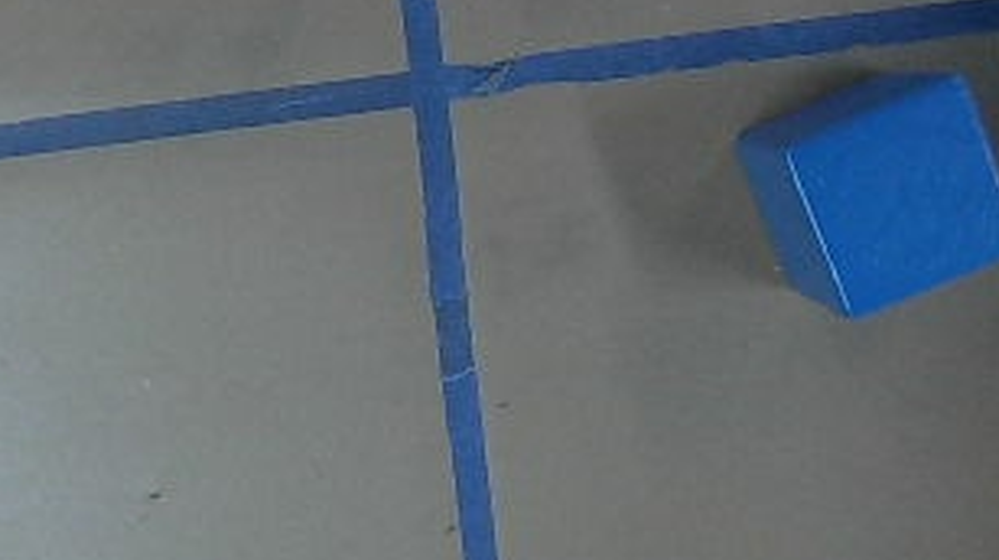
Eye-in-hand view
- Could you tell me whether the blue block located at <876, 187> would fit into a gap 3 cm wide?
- no
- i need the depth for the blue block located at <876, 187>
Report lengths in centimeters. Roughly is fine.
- 38 cm
